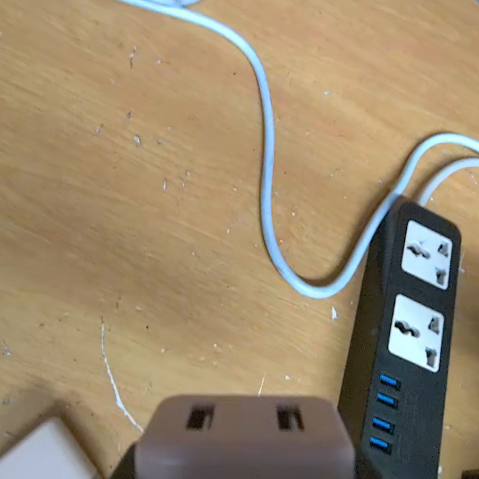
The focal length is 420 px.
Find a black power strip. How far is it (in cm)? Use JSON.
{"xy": [398, 356], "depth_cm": 24.3}
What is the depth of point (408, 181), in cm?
31.8
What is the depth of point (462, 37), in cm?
40.9
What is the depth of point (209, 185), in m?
0.28
